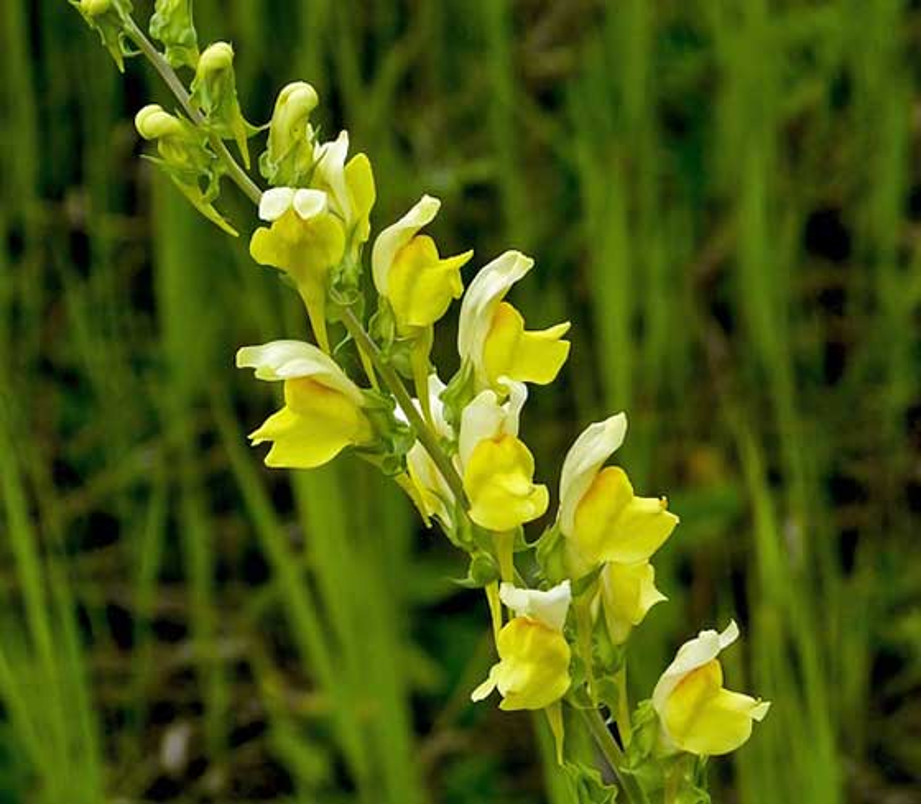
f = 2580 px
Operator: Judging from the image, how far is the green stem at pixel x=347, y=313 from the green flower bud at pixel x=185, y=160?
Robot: Roughly 3.5 cm
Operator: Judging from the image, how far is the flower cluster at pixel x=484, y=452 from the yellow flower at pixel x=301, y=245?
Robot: Roughly 4.2 cm
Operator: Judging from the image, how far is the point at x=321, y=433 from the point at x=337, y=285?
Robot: Roughly 2.3 cm
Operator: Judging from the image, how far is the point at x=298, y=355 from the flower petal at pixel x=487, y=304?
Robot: Roughly 3.2 cm
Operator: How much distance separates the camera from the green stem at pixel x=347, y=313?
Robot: Roughly 39.2 cm
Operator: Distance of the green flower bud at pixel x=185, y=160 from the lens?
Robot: Roughly 39.7 cm
